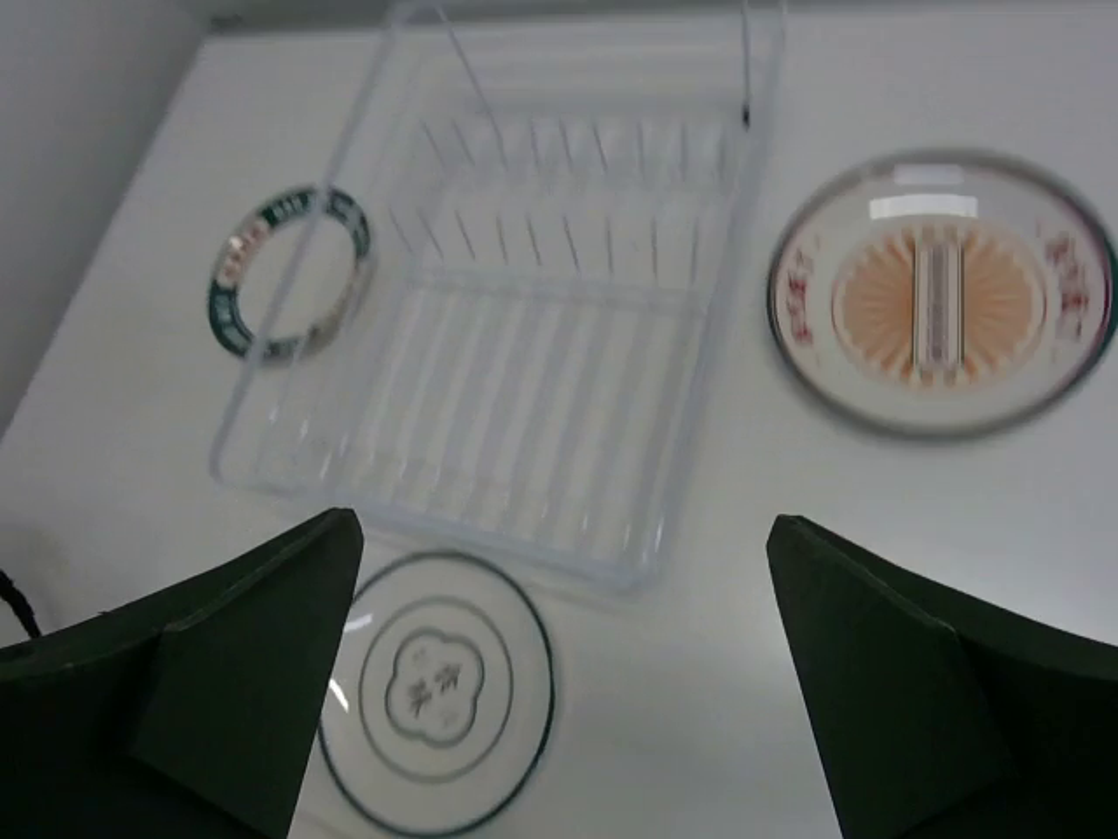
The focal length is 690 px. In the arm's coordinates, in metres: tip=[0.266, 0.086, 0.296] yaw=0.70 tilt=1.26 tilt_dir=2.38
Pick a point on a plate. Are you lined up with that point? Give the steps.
Plate: pixel (940, 280)
Where the gripper would land if lowered straight down: (732, 642)
Error right in the picture ≈ 0.157 m
Error up in the picture ≈ 0.219 m
Picture right, in the arm's axes = (cos(yaw), sin(yaw)) = (cos(0.70), sin(0.70)) = (0.765, 0.644)
Picture up, in the arm's axes = (-sin(yaw), cos(yaw)) = (-0.644, 0.765)
Move = error right × picture right + error up × picture up = 0.157 × (0.765, 0.644) + 0.219 × (-0.644, 0.765) = (-0.021, 0.269) m
Target = tip + move = (0.266, 0.086) + (-0.021, 0.269) = (0.245, 0.355) m
Length of the move = √((-0.021)² + 0.269²) = 0.270 m
Lined up (within 0.02 m)? 0.270 ≥ 0.02, so no
